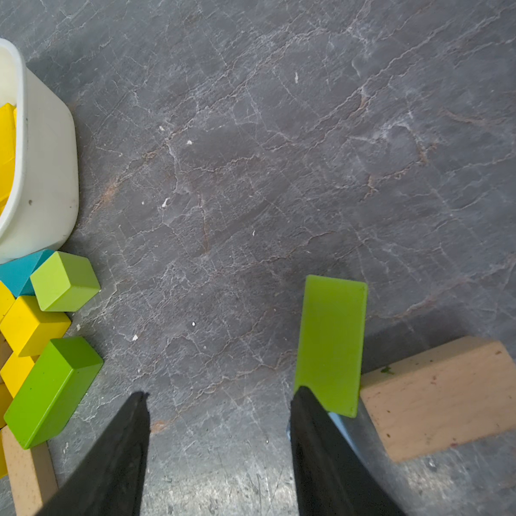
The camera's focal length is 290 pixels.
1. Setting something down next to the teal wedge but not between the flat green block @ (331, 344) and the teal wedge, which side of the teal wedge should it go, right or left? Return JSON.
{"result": "left"}
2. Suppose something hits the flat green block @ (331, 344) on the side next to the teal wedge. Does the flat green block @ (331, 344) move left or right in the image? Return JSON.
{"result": "right"}
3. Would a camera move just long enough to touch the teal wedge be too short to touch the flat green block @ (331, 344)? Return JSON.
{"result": "no"}
